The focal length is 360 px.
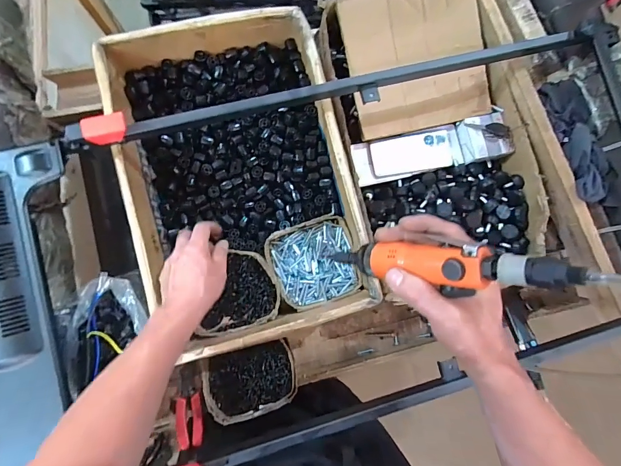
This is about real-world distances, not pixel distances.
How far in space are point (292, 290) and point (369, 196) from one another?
9.04 inches

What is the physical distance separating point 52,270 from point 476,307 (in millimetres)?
588

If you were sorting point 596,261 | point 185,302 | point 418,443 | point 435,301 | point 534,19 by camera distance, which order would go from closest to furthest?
1. point 435,301
2. point 185,302
3. point 596,261
4. point 534,19
5. point 418,443

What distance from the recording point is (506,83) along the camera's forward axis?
0.660 meters

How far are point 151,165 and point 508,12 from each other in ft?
2.535

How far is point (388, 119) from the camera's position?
675mm

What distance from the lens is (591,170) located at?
616 mm

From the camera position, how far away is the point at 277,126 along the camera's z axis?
0.680m

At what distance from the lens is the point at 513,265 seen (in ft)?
0.930

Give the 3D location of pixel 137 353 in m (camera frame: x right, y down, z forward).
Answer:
(-0.196, 0.136, 0.424)

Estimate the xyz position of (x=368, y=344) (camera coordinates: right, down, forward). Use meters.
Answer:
(0.126, 0.239, 0.797)

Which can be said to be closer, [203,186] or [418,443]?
[203,186]

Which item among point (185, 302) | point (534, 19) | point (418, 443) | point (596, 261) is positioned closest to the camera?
point (185, 302)

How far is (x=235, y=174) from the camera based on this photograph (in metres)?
0.697

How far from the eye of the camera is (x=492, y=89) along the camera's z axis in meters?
0.688

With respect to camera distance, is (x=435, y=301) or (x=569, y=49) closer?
(x=435, y=301)

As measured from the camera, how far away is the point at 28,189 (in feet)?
1.639

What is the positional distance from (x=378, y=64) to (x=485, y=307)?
494 mm

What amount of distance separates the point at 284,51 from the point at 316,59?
0.384 ft

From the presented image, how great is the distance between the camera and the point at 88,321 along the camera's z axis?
54.2 centimetres

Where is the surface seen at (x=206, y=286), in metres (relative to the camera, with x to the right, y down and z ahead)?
(-0.142, 0.073, 0.506)

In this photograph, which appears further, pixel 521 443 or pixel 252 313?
pixel 252 313

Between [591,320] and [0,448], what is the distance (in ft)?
3.232
